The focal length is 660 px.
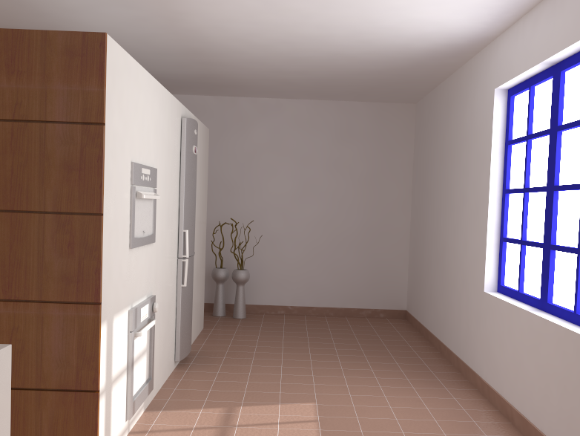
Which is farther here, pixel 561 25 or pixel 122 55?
pixel 561 25

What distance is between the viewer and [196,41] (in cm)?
509

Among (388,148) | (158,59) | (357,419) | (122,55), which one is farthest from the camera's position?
(388,148)

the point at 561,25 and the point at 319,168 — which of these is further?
the point at 319,168

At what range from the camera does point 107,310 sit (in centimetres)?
308

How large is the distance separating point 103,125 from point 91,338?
96 centimetres

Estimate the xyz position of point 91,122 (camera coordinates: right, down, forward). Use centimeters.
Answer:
(-88, -42, 294)

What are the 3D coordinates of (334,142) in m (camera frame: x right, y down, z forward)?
(0.51, -0.87, 7.65)

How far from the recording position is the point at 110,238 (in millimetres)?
3099

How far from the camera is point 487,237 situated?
4.67 meters

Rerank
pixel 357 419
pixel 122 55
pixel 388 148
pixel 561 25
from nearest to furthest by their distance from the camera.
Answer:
pixel 122 55 < pixel 561 25 < pixel 357 419 < pixel 388 148

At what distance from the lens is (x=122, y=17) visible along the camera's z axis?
4.51m

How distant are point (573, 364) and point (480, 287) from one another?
1.62 metres

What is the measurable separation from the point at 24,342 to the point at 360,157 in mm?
5264

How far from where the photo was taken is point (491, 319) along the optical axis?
448 cm

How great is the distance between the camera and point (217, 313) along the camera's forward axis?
736 cm

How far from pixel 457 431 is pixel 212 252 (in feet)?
14.5

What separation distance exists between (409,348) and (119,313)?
11.2 feet

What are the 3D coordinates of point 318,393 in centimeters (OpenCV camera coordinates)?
(20, 120, 445)

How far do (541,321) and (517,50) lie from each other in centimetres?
174

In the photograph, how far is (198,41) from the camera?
16.8ft

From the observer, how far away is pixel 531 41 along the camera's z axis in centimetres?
396

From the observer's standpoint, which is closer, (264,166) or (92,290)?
(92,290)
